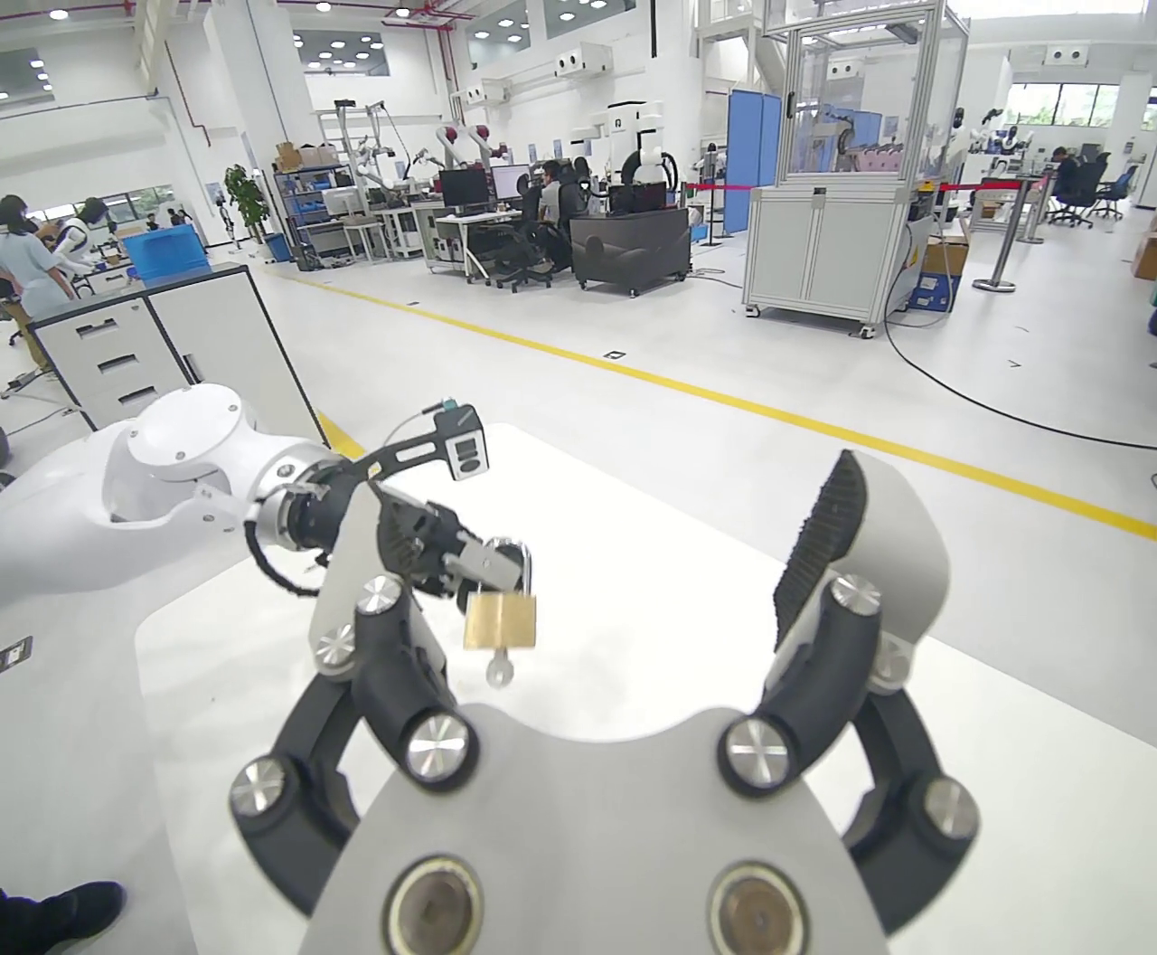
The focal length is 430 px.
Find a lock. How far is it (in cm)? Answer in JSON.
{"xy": [500, 618], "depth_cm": 25.4}
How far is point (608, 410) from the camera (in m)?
2.302
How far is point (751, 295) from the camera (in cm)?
320.4
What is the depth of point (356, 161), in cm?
551.5
